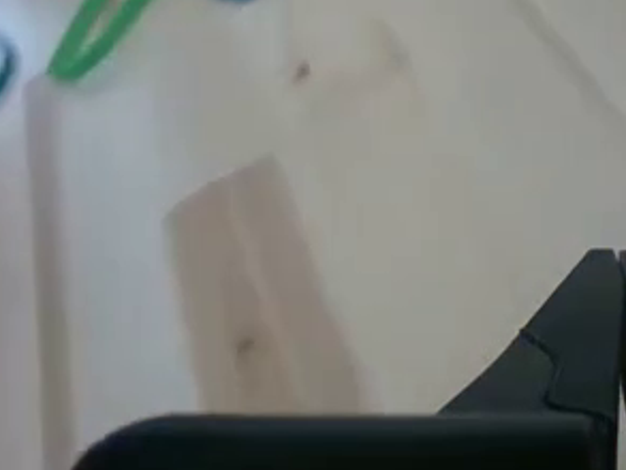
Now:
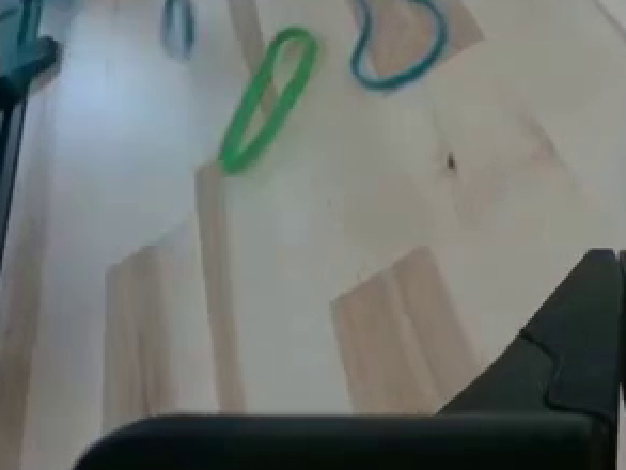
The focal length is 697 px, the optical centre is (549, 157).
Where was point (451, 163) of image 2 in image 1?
[303, 71]
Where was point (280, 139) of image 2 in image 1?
[122, 50]
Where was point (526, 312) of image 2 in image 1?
[367, 214]
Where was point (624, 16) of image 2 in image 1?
out of view
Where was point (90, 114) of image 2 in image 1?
out of view
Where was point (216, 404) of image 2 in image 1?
[36, 317]
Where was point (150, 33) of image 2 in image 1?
out of view
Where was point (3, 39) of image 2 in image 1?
out of view
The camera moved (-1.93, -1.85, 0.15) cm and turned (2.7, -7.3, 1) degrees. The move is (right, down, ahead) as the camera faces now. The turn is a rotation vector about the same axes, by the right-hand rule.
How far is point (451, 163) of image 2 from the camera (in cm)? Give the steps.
In image 1: (303, 71)
Lens distortion: small
Corrected for the turn = (303, 71) rotated by (-2.7, 7.3, -1) degrees = (399, 110)
Shift in y = 110 - 163 = -53 px
Pixels from centre = 110 - 157 = -47 px
Depth = (focal length · move down - pixels from centre · move ahead) / shift = (697 · (-1.85) - (-47) · 0.15) / (-53) = (-1289.45 - (-7.05)) / (-53) = -1282.4 / (-53) = 24.2 cm
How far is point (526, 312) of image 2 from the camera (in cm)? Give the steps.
In image 1: (367, 214)
Lens distortion: small
Corrected for the turn = (367, 214) rotated by (-2.7, 7.3, -1) degrees = (460, 248)
Shift in x = 460 - 526 = -66 px
Pixels from centre = 460 - 549 = -89 px
Depth = (focal length · move right - pixels from centre · move ahead) / shift = (697 · (-1.93) - (-89) · 0.15) / (-66) = (-1345.21 - (-13.35)) / (-66) = -1331.86 / (-66) = 20.2 cm
